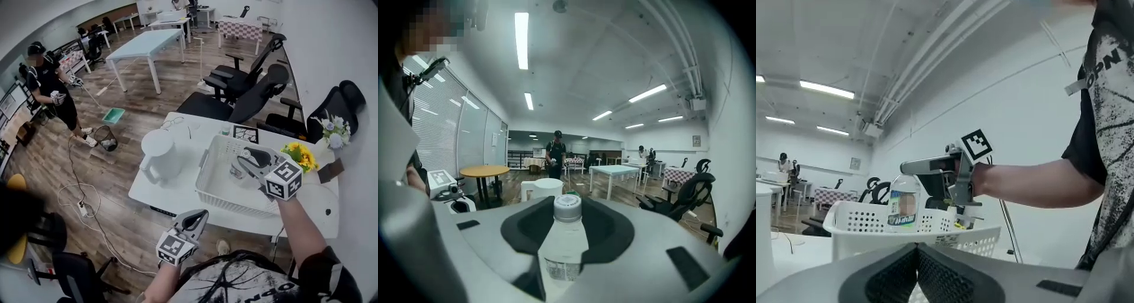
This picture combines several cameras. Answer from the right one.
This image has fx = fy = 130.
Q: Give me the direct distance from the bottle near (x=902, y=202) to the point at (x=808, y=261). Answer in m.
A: 0.400
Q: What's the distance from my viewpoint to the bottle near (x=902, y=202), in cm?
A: 23.0
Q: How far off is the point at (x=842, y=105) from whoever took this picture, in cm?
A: 375.6
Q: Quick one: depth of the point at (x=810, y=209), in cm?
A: 264.1
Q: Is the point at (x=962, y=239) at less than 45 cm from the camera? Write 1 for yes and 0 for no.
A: 1
